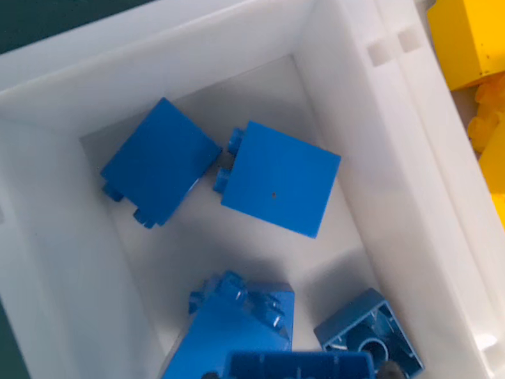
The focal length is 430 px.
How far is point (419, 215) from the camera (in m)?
0.13
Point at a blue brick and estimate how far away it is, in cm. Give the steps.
Position in the image: (160, 162)
Endpoints: (127, 139), (189, 191)
Apparent span = √((189 - 127)² + (191 - 139)²) = 81 px
True span ≈ 3.2 cm
Depth = focal length × true span / apparent span = 430 × 3.2 / 81 = 17.0 cm
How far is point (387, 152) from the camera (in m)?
0.14
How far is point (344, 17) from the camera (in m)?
0.13
